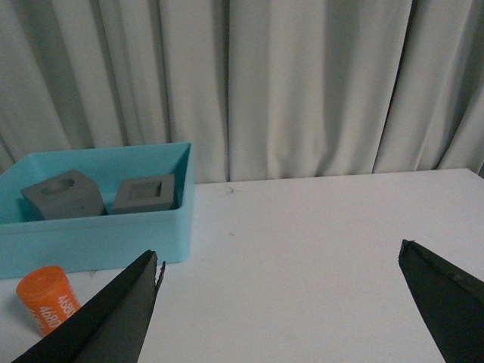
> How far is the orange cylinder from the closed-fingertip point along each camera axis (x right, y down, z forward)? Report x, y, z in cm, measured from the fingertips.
-21.8, 9.0, 21.6
